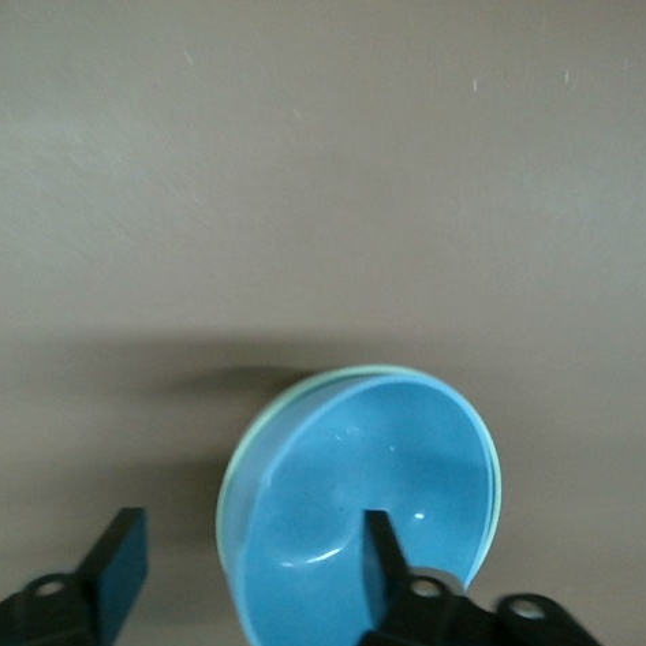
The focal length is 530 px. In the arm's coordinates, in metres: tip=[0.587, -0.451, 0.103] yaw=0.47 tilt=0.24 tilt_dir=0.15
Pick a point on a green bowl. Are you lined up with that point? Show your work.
Green bowl: pixel (232, 467)
Spot straight below the gripper: (218, 425)
Offset right in the image: about 0.003 m
Offset up in the image: about -0.015 m
Image right, in the arm's axes = (cos(yaw), sin(yaw)) = (cos(0.47), sin(0.47)) = (0.892, 0.453)
Image up, in the arm's axes = (-sin(yaw), cos(yaw)) = (-0.453, 0.892)
Move = offset right * image right + offset up * image up = 0.003 * (0.892, 0.453) + (-0.015) * (-0.453, 0.892) = (0.009, -0.012) m
Target = tip + move = (0.587, -0.451) + (0.009, -0.012) = (0.596, -0.463) m
Length of the move = sqrt(0.009^2 + (-0.012)^2) = 0.015 m
Lined up (within 0.02 m)? 0.015 < 0.02, so yes
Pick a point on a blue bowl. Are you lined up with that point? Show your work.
Blue bowl: pixel (380, 470)
Spot straight below the gripper: (218, 425)
Offset right in the image: about 0.078 m
Offset up in the image: about -0.025 m
Image right, in the arm's axes = (cos(yaw), sin(yaw)) = (cos(0.47), sin(0.47)) = (0.892, 0.453)
Image up, in the arm's axes = (-sin(yaw), cos(yaw)) = (-0.453, 0.892)
Move = offset right * image right + offset up * image up = 0.078 * (0.892, 0.453) + (-0.025) * (-0.453, 0.892) = (0.081, 0.013) m
Target = tip + move = (0.587, -0.451) + (0.081, 0.013) = (0.668, -0.438) m
Length of the move = sqrt(0.081^2 + 0.013^2) = 0.082 m
Lined up (within 0.02 m)? 0.082 >= 0.02, so no
